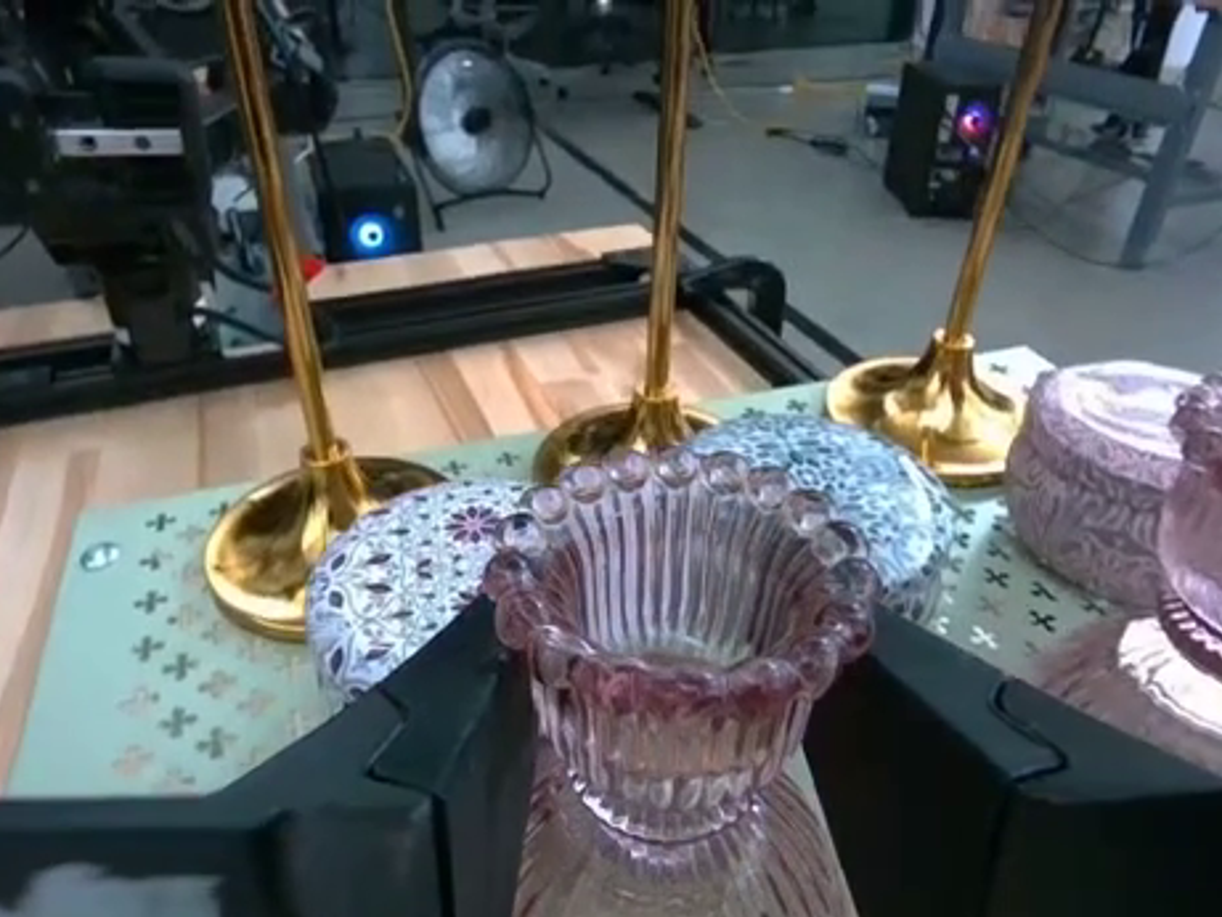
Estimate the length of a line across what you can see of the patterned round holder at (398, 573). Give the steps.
Actual size ≈ 5.1 cm
Opposite edges: (313, 648), (508, 483)
Size in the image = √((508 − 313)² + (648 − 483)²) = 255 px
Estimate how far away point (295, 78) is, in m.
0.638
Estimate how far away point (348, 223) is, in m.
2.092
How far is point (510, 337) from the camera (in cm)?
61.7
